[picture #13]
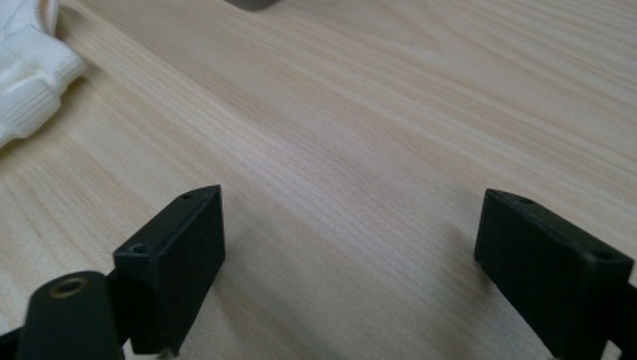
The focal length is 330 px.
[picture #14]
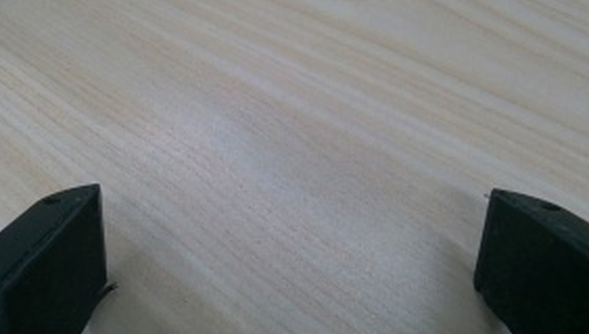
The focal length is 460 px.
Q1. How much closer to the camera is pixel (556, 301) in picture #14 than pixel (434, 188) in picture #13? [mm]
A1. 40 millimeters.

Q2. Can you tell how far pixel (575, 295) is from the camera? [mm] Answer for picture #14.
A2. About 71 millimeters.

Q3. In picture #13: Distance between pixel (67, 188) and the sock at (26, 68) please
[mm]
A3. About 54 millimeters.

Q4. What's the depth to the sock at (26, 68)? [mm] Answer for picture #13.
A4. About 125 millimeters.

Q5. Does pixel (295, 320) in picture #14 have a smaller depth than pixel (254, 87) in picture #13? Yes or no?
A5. Yes.

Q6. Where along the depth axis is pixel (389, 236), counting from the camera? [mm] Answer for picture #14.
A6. About 109 millimeters.

